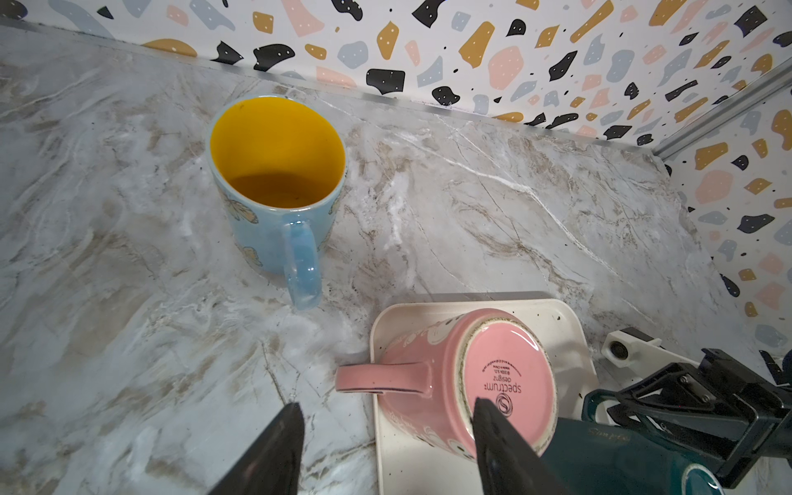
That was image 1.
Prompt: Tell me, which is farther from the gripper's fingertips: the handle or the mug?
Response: mug

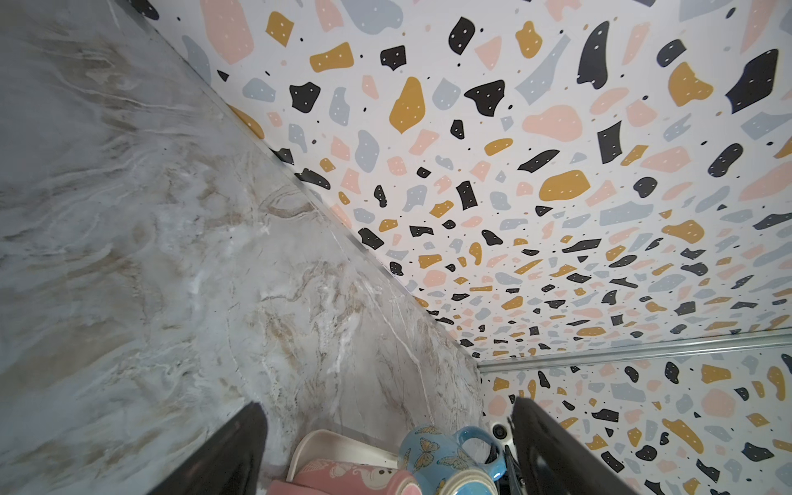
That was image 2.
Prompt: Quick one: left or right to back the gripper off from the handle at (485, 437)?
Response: left

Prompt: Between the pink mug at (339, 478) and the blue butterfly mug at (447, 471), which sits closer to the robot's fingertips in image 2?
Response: pink mug

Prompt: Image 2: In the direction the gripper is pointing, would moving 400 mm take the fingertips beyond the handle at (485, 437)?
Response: yes

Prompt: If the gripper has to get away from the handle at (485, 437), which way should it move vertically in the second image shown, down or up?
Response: up

